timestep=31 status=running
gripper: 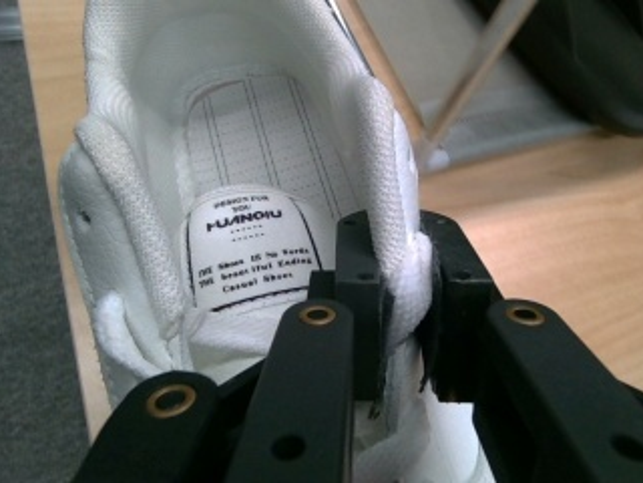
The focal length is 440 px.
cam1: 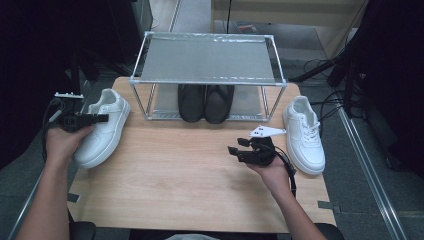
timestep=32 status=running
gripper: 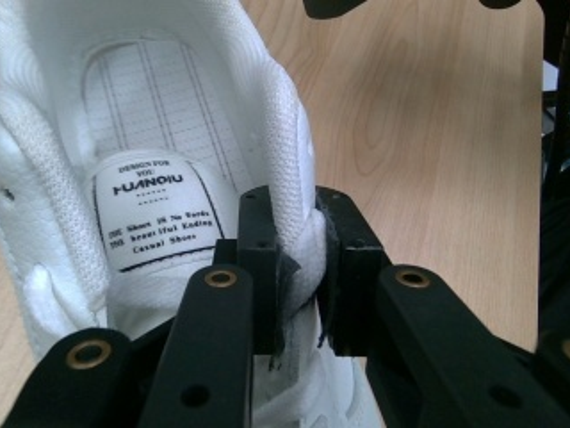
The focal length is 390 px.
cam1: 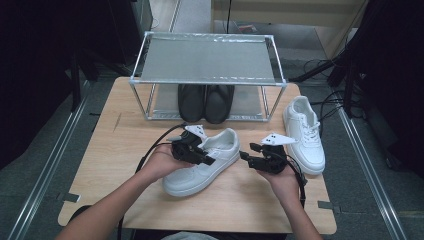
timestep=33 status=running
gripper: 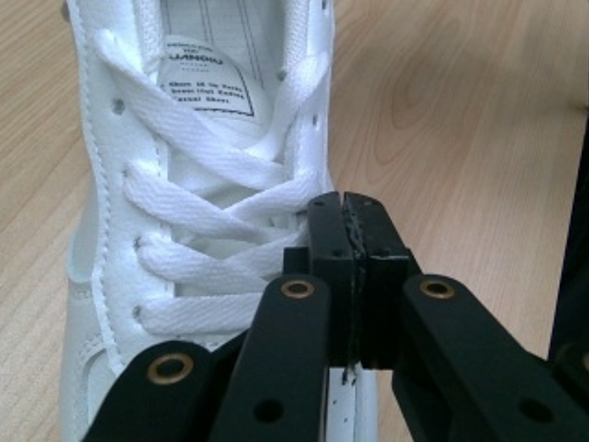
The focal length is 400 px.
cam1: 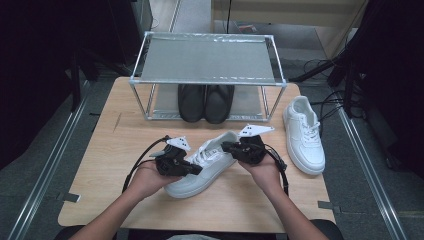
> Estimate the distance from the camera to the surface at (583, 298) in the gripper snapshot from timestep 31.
240 mm or so.
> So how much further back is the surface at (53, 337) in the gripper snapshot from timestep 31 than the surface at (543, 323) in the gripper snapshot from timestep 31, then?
The gap is 707 mm.
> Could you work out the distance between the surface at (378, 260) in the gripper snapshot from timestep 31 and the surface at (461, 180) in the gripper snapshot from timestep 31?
Around 189 mm, point to point.
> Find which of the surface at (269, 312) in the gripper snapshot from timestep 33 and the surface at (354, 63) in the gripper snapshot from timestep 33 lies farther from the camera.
The surface at (354, 63) in the gripper snapshot from timestep 33, by depth.
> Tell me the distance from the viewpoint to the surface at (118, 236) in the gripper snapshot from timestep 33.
96 mm from the camera.
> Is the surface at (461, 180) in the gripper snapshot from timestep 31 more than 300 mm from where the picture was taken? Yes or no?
No.
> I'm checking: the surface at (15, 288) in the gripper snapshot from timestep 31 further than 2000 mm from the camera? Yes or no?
No.
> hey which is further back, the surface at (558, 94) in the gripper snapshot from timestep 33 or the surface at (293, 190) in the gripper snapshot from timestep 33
That's the surface at (558, 94) in the gripper snapshot from timestep 33.
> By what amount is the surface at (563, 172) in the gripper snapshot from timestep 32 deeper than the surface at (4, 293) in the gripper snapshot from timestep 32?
Roughly 162 mm farther from the camera.
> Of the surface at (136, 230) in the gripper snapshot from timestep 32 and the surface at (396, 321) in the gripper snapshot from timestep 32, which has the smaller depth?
Looks like the surface at (396, 321) in the gripper snapshot from timestep 32.
